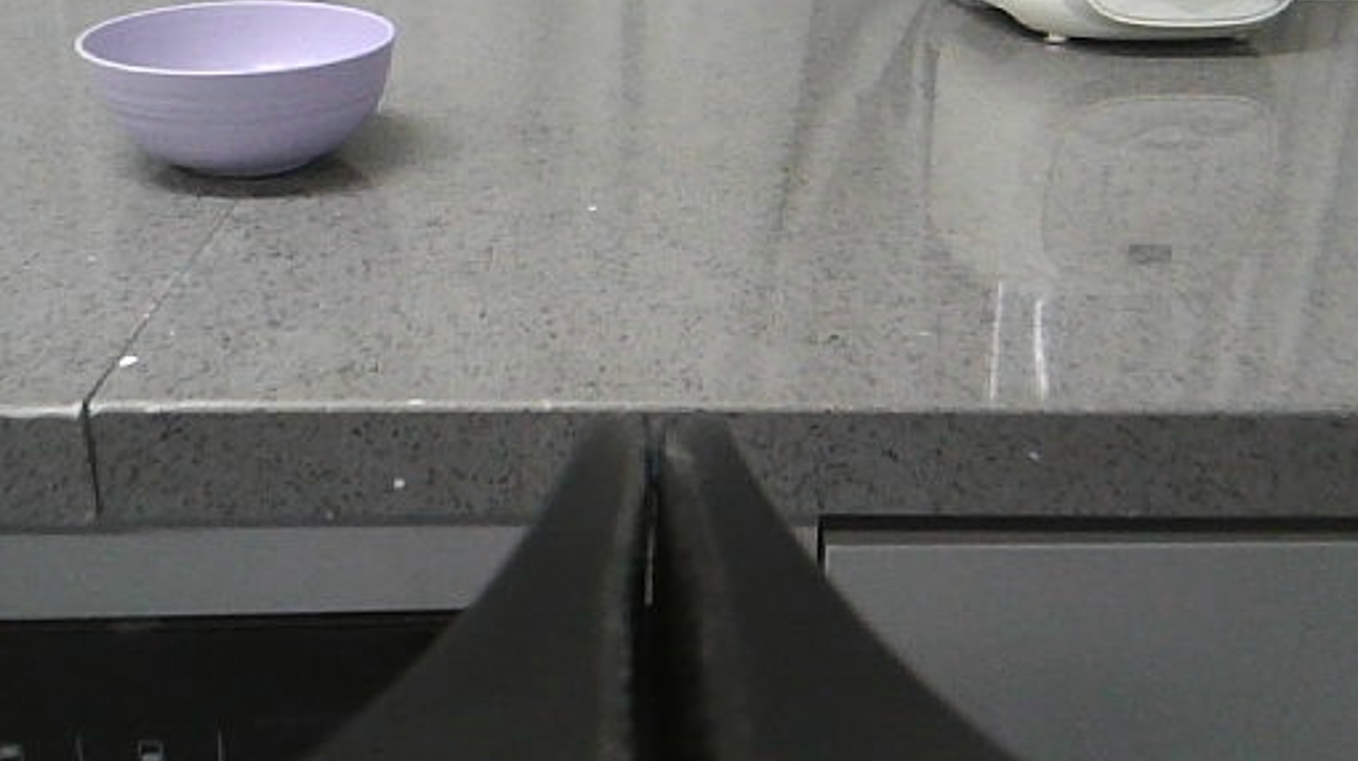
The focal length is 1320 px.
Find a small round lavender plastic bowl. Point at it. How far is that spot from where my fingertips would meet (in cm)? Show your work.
Where the fingertips would meet: at (660, 518), depth ≈ 12.0 cm
Small round lavender plastic bowl: at (254, 83), depth ≈ 53.2 cm
Ahead = object depth - fingertip depth = 53.2 - 12.0 = 41.2 cm
Right of the fingertips ≈ -16.2 cm
Down from the fingertips ≈ -7.2 cm
Straight-line distance = √(ahead² + right² + down²) = √(41.2² + (-16.2)² + (-7.2)²) = 44.9 cm
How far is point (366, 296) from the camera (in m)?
0.474
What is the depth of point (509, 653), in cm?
7.9
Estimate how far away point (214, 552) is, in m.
0.423
